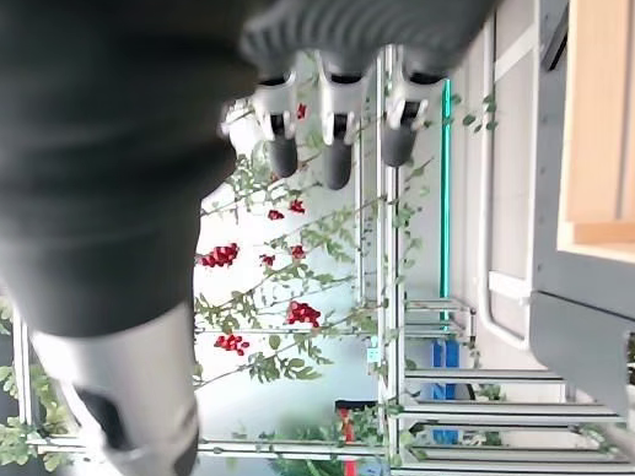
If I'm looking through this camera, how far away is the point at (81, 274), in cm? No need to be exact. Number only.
7
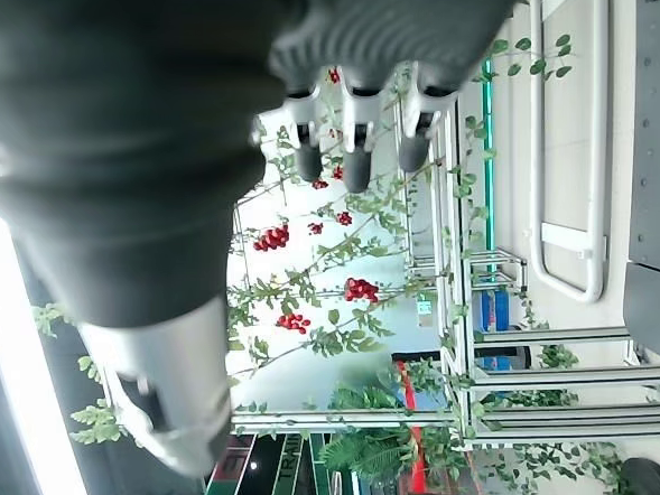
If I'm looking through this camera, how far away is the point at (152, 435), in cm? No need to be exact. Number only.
9
